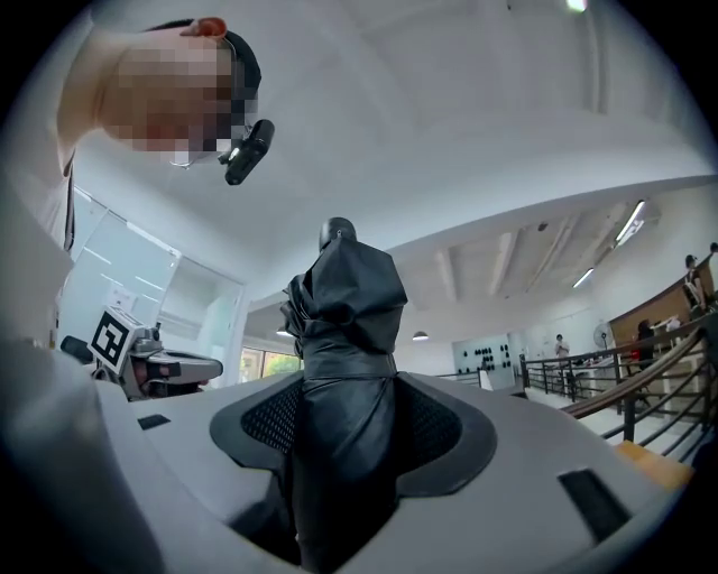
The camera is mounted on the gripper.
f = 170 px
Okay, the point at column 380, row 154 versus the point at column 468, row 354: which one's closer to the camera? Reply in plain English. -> The point at column 380, row 154 is the nearer one.
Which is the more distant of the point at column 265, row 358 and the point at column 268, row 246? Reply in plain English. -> The point at column 265, row 358, it's more distant.
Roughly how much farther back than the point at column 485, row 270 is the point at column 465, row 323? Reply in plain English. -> It's 157 cm deeper.
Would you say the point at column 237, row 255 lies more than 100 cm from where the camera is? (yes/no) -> yes
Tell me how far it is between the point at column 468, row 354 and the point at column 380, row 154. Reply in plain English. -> The distance is about 783 cm.
